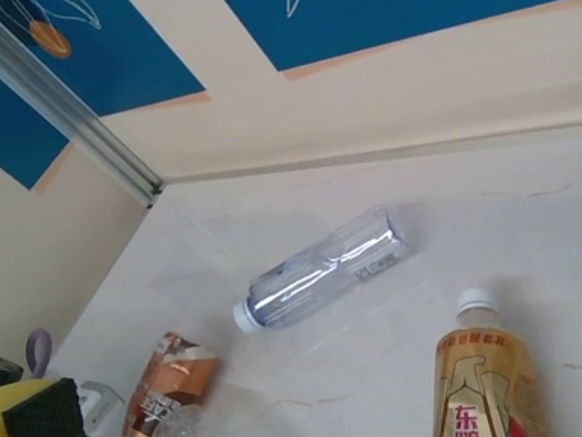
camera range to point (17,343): 0.865 m
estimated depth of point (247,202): 0.786 m
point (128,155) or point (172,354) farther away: point (128,155)
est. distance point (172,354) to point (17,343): 0.395 m
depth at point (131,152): 0.976 m
